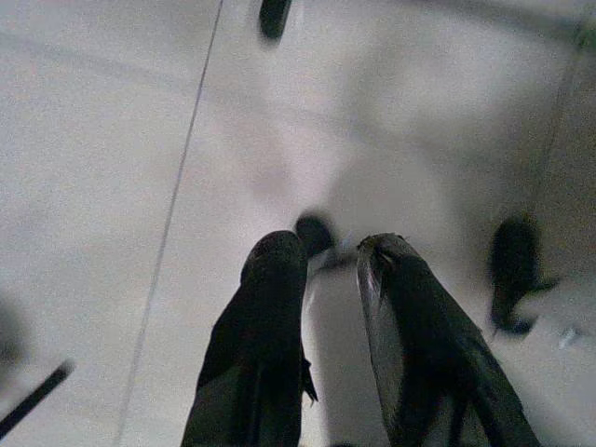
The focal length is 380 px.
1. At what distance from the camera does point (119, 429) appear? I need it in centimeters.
The depth is 68.3 centimetres.
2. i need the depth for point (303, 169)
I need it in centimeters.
61.2 centimetres from the camera.
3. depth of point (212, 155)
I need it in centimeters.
Around 61.6 centimetres.
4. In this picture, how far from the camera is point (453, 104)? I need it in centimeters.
Roughly 59.6 centimetres.
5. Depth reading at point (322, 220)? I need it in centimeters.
Depth: 61.9 centimetres.
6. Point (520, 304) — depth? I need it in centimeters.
Close to 58.6 centimetres.
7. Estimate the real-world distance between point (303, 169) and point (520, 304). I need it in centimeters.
39.9 centimetres or so.
